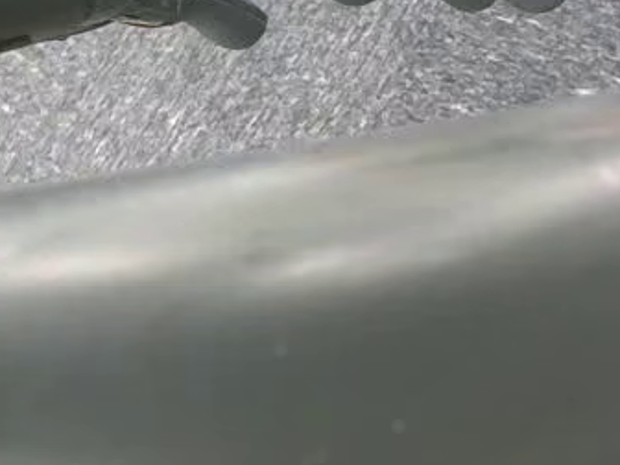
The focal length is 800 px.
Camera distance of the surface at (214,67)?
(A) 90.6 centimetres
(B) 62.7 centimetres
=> (A)
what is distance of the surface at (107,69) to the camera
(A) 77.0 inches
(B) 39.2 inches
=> (B)
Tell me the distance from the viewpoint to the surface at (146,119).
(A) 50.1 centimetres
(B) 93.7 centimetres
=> (B)
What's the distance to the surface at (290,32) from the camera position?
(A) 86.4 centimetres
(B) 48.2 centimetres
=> (A)
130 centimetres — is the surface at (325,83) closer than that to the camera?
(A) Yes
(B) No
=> (A)
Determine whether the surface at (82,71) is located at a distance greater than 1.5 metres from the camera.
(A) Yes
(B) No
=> (B)
